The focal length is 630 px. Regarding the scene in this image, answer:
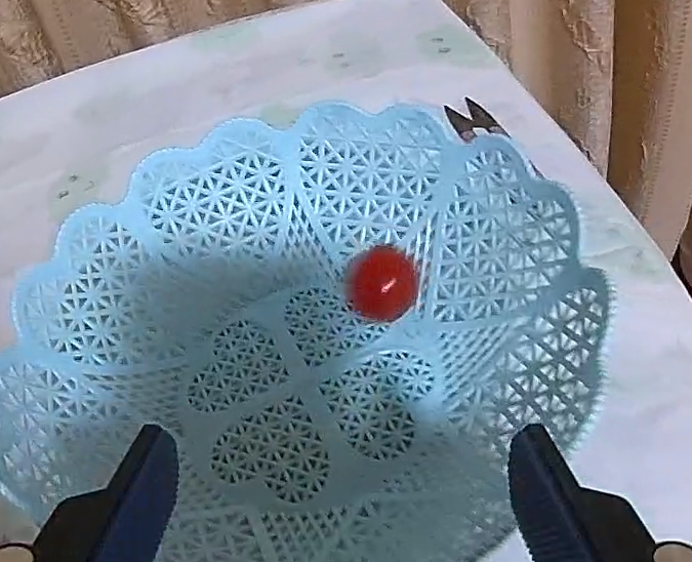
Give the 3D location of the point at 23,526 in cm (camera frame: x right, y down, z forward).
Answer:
(-13.0, 9.9, 21.7)

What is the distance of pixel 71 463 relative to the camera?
196 millimetres

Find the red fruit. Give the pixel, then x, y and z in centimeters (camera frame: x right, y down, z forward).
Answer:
(383, 283), at (1.4, 0.1, 23.9)

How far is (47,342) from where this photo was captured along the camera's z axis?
0.225 m

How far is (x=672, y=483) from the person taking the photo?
0.610 ft

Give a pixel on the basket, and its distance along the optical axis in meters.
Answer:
(99,263), 0.252 meters

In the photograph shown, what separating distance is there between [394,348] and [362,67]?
22.6 centimetres

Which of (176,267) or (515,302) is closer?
(515,302)

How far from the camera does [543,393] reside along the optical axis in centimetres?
18.7

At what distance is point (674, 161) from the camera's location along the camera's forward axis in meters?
0.844

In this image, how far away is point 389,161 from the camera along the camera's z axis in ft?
0.868

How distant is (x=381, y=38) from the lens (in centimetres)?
42.0

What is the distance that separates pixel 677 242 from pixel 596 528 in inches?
41.03

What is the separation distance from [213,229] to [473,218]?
11.4cm

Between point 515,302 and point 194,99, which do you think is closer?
point 515,302

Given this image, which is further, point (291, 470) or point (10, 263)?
point (10, 263)

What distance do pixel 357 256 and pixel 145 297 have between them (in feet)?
0.303

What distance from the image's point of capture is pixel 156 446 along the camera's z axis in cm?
10.6

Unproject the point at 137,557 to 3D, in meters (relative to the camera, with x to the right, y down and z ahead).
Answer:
(-0.034, 0.045, 0.091)
